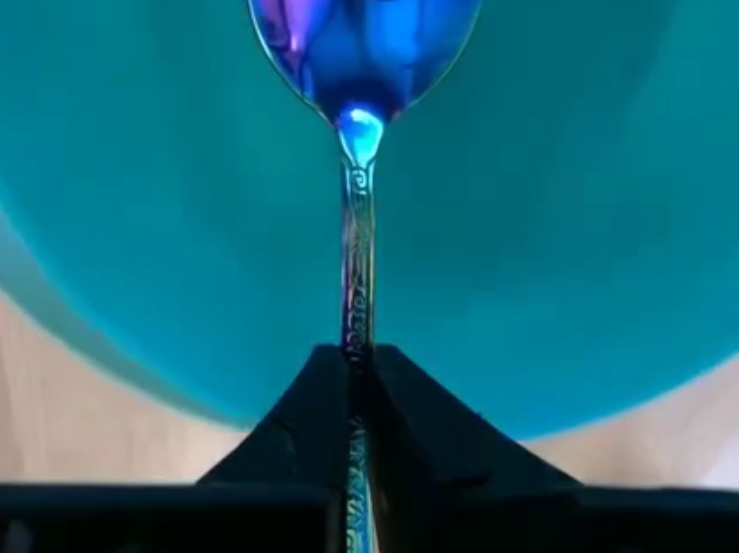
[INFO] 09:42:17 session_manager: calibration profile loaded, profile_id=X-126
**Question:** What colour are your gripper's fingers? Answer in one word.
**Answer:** Black

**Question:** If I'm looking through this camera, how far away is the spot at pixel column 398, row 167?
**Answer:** 0.165 m

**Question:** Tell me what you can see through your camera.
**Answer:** I see a shiny, iridescent spoon with a patterned handle held in my gripper above a large, round teal object on a pale wood-like surface.

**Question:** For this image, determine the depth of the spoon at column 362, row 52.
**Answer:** 0.107 m

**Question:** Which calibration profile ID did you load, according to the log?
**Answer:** The loaded calibration profile ID is X-126.

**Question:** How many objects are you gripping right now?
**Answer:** Just one

